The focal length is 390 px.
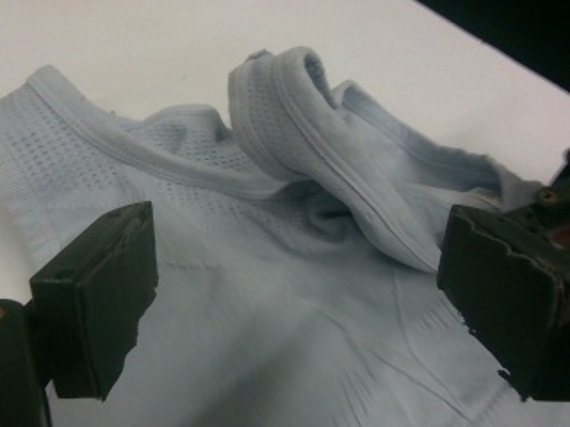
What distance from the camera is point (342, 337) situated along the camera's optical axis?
170 millimetres

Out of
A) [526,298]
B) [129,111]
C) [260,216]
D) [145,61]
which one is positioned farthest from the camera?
[145,61]

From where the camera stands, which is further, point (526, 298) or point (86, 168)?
point (86, 168)

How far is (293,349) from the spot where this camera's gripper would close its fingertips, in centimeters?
6.7

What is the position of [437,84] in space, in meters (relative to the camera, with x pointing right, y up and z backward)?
(0.132, 0.113, -0.344)

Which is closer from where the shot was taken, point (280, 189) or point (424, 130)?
point (280, 189)

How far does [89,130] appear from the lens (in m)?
0.161

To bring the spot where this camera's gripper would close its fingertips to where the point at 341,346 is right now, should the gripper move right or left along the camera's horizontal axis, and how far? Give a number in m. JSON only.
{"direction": "right", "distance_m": 0.021}

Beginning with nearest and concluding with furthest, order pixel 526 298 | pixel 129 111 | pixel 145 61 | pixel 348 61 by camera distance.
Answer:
pixel 526 298
pixel 129 111
pixel 145 61
pixel 348 61

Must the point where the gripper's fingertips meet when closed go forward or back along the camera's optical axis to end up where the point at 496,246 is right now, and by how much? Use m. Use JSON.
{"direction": "back", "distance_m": 0.032}

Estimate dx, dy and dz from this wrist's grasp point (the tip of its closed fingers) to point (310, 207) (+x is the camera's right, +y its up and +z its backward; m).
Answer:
(0.010, 0.011, -0.089)

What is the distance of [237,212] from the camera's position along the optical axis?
0.616 feet

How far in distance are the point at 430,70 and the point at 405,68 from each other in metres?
0.025

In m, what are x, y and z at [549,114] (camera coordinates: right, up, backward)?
(0.235, 0.088, -0.355)

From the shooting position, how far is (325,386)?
0.156 metres

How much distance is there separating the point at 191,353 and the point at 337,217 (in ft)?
0.321

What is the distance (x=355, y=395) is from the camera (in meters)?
0.160

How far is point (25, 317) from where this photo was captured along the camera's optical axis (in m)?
0.062

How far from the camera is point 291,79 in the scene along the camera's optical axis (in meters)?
0.153

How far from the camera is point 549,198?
16.1cm

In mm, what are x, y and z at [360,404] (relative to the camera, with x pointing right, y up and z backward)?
(31, -79, -160)

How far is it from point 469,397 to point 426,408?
0.022m

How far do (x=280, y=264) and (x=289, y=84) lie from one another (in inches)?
3.14

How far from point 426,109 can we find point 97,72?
25.1cm

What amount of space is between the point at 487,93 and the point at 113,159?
1.070 feet

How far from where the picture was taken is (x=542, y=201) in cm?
16.2
